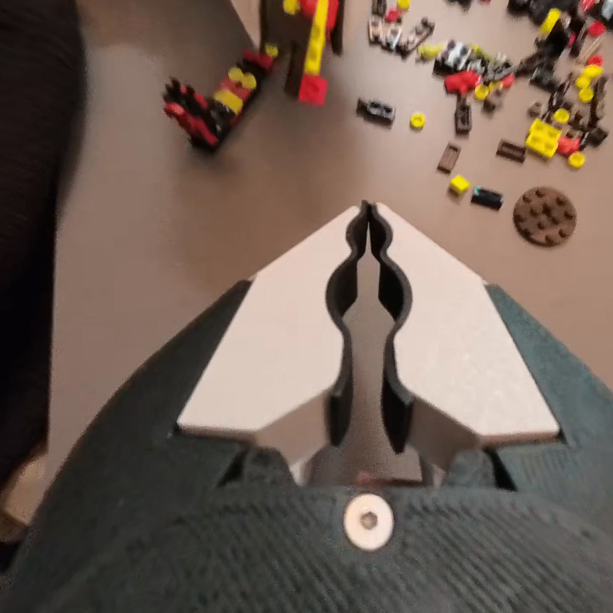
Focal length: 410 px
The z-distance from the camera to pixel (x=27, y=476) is 252 millimeters.
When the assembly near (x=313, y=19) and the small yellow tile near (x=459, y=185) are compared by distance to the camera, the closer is the assembly.
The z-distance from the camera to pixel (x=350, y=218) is 118 millimeters.
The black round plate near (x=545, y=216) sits 189 millimeters from the camera.
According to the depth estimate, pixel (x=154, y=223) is 219 millimeters from the camera.
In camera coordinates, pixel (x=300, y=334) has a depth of 84 millimeters.
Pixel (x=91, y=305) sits 217 millimeters from the camera.
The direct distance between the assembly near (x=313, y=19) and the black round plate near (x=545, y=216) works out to 150 millimeters.
